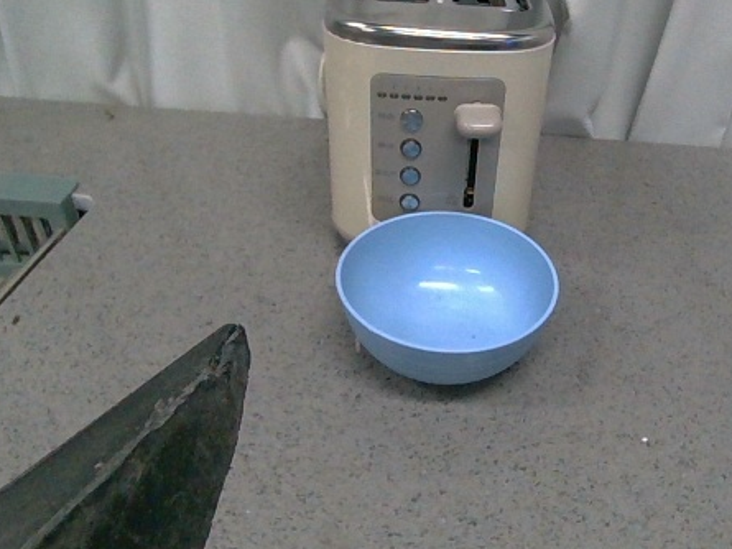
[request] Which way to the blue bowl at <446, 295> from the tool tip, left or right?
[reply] left
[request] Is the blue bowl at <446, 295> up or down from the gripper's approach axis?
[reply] down
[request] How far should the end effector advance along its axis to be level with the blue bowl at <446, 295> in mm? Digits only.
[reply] 299
